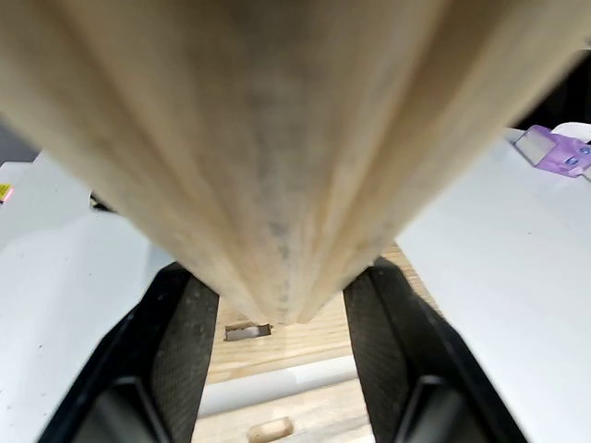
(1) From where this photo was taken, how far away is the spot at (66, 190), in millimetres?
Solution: 288
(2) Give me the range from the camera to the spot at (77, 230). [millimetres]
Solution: 260
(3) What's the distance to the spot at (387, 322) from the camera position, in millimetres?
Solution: 62
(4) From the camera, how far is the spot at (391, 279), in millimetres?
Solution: 71
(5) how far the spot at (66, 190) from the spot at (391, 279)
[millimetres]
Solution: 341
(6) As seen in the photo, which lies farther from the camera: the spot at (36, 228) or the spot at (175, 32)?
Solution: spot at (36, 228)
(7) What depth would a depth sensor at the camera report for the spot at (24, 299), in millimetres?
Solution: 212
